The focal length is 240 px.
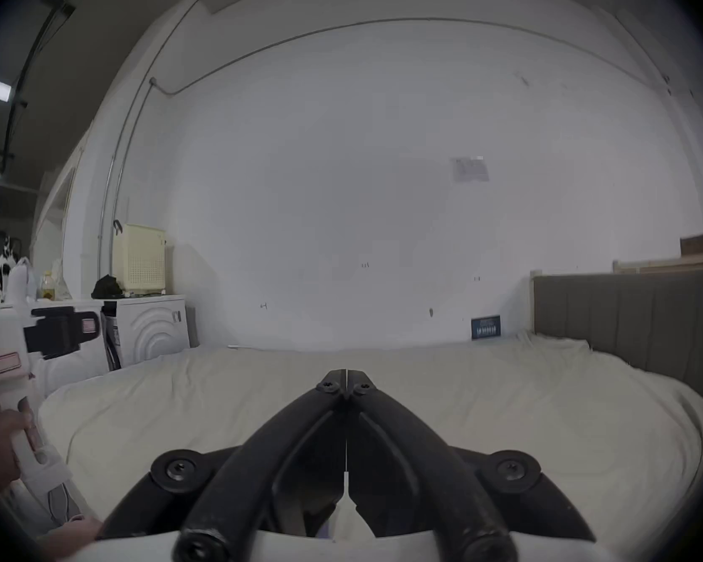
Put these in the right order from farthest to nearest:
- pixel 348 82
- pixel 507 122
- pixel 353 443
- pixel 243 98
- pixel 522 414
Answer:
1. pixel 243 98
2. pixel 348 82
3. pixel 507 122
4. pixel 522 414
5. pixel 353 443

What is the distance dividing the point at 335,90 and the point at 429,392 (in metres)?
1.882

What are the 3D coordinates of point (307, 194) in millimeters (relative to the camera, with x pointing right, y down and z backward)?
(-265, -524, -1374)

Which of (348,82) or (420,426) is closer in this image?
(420,426)

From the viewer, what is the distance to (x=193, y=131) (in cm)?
158.4

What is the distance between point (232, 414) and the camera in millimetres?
561

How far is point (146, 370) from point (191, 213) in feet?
4.135

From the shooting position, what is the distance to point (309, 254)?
4.488 ft

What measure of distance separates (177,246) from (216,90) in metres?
1.562

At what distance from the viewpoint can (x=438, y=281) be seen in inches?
48.73

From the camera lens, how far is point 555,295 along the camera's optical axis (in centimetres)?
82.6

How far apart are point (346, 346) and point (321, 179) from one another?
999mm

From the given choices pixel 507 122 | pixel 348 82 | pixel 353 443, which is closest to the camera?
pixel 353 443

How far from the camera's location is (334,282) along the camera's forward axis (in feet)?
4.393

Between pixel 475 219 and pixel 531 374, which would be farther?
pixel 475 219

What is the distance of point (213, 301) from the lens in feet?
4.923

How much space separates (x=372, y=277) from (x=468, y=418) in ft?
2.995

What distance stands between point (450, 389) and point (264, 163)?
1646mm

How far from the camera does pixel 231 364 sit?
3.313ft

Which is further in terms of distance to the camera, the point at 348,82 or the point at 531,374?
the point at 348,82

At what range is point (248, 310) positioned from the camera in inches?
56.77

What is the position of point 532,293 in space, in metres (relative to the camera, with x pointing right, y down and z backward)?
(0.993, 0.082, -1.071)

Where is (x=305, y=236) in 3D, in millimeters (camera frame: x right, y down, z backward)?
(-272, -263, -1373)
